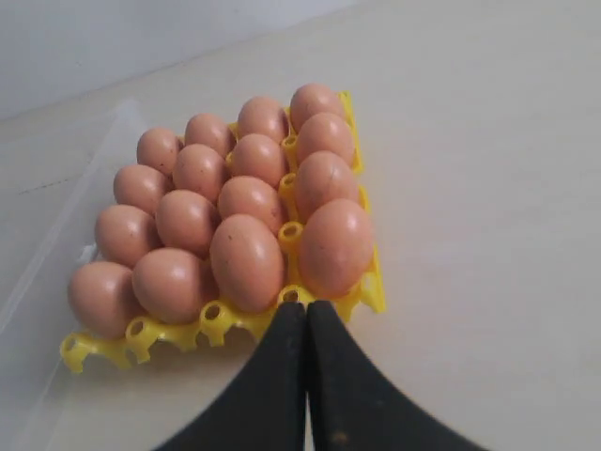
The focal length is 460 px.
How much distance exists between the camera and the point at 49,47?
2.156 ft

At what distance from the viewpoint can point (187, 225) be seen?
304 millimetres

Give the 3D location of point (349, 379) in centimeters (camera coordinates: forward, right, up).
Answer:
(8.0, 0.9, -3.0)

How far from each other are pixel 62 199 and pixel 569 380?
474 mm

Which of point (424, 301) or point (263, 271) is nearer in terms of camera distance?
point (263, 271)

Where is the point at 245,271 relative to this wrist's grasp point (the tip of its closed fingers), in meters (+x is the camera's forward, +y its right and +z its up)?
(0.136, -0.031, -0.002)

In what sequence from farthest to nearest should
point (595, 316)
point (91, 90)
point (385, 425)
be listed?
point (91, 90), point (595, 316), point (385, 425)

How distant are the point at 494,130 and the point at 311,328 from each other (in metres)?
0.325

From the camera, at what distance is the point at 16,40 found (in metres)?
0.648

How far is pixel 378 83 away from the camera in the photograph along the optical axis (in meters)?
0.475

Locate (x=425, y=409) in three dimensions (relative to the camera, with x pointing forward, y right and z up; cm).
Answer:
(23.9, 6.5, -10.4)

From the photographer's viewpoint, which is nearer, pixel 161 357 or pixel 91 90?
pixel 161 357

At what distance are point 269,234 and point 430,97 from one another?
0.239 m

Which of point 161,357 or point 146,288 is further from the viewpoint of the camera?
point 161,357

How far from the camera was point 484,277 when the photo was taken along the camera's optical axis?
284 mm

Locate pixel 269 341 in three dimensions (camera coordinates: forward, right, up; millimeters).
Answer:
(94, -6, -27)

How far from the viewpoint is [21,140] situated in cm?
48.4

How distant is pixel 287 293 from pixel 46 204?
35.5cm

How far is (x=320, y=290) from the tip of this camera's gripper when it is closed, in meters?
0.141

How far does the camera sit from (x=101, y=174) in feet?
1.286

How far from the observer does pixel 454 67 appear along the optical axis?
45.2 centimetres

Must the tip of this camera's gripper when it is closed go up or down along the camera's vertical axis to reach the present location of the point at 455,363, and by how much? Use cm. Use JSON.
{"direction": "down", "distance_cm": 5.0}

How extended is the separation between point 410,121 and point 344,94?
66 mm

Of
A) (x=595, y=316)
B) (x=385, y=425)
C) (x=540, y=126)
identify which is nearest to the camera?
(x=385, y=425)

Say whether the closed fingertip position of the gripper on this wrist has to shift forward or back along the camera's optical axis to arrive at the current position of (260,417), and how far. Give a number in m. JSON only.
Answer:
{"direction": "back", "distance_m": 0.052}

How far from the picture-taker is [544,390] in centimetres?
23.0

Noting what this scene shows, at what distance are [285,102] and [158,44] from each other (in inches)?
10.60
